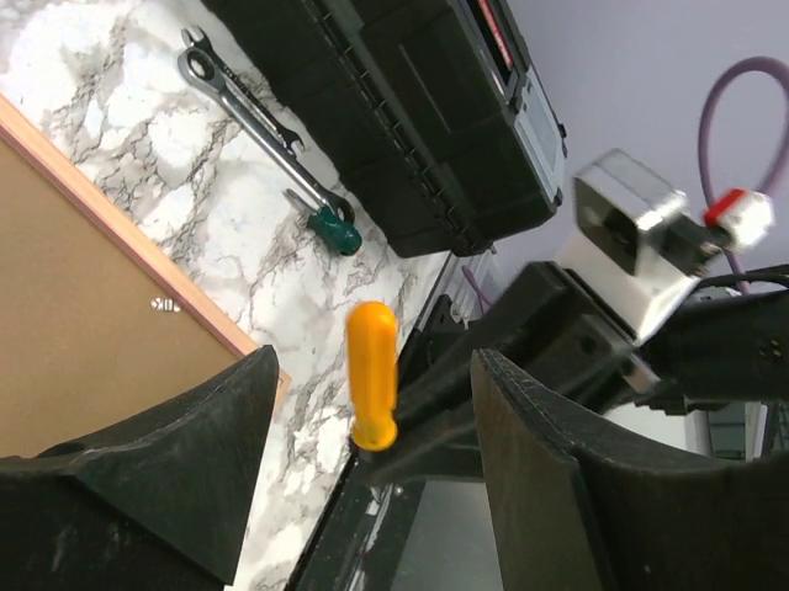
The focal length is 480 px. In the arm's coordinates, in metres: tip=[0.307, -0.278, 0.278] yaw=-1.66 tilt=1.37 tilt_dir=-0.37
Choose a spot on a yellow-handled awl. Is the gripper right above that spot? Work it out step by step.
Yellow-handled awl: pixel (371, 326)
Going straight down, the gripper lands at: (54, 420)
Gap right in the picture ≈ 0.010 m
Gap up in the picture ≈ 0.016 m
Picture right, in the arm's axes = (cos(yaw), sin(yaw)) = (cos(-1.66), sin(-1.66)) = (-0.089, -0.996)
Picture up, in the arm's axes = (-sin(yaw), cos(yaw)) = (0.996, -0.089)
Move = gap right * picture right + gap up * picture up = 0.010 * (-0.089, -0.996) + 0.016 * (0.996, -0.089) = (0.015, -0.011) m
New position = tip + move = (0.307, -0.278) + (0.015, -0.011) = (0.322, -0.289) m
Distance to move = sqrt(0.015^2 + (-0.011)^2) = 0.019 m
Lined up (within 0.02 m)? 0.019 < 0.02, so yes
